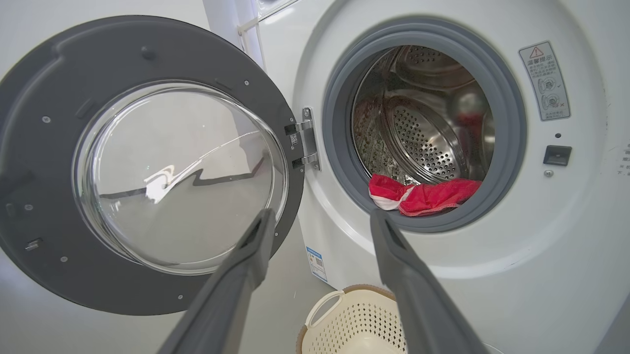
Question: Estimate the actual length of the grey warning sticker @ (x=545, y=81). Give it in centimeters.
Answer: Approximately 8.2 cm.

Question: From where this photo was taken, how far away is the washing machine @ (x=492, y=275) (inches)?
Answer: About 13.1 in.

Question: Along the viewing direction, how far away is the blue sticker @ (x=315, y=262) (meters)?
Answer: Somewhere near 0.693 m.

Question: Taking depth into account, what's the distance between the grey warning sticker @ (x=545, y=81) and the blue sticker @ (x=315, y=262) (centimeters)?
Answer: 62.2 cm or so.

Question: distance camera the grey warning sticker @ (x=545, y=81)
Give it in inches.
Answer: That's 9.3 in.

